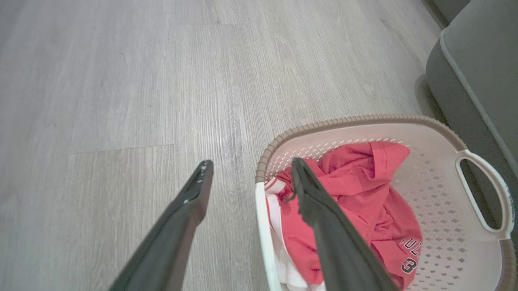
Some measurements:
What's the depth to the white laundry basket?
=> 25.0 cm.
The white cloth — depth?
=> 24.9 cm.
